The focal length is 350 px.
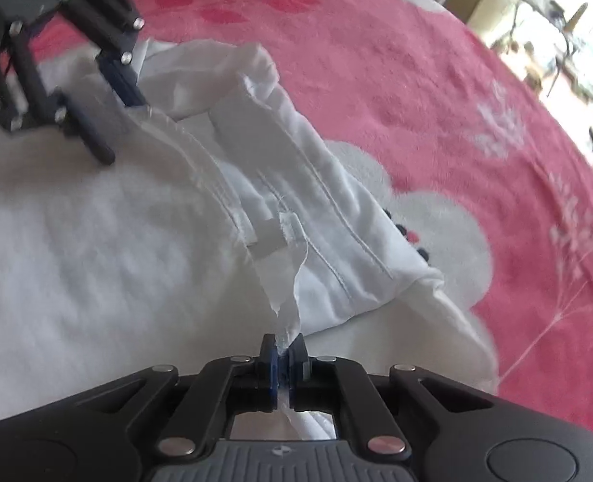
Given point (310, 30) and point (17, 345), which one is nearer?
point (17, 345)

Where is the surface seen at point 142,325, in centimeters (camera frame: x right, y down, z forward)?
(-7.8, 4.3, 16.9)

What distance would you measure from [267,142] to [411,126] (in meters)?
0.160

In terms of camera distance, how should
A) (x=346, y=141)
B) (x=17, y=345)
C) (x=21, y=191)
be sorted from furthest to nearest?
(x=346, y=141) → (x=21, y=191) → (x=17, y=345)

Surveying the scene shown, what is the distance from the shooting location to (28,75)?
14.0 centimetres

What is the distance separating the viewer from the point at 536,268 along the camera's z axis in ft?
0.910

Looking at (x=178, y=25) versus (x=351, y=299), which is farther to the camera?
(x=178, y=25)

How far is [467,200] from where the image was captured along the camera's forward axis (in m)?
0.289

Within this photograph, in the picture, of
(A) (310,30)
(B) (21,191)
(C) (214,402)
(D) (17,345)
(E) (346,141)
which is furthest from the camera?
(A) (310,30)

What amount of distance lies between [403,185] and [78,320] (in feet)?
0.805

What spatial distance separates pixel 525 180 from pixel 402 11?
31.0 centimetres

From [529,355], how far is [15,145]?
42.6 cm

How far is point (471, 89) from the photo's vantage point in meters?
0.379

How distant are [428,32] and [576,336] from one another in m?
0.427

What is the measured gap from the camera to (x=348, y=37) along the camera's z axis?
1.210 feet

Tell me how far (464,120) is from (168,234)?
32.0 cm

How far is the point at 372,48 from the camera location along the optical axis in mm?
369

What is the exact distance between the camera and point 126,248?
183 mm

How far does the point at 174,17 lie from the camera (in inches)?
12.42

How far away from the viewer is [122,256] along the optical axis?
181 millimetres

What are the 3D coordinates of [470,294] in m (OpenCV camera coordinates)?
(0.130, 0.039, 0.246)

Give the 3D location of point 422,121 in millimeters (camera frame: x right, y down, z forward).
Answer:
(123, -117, 324)

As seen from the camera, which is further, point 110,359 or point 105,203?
point 105,203
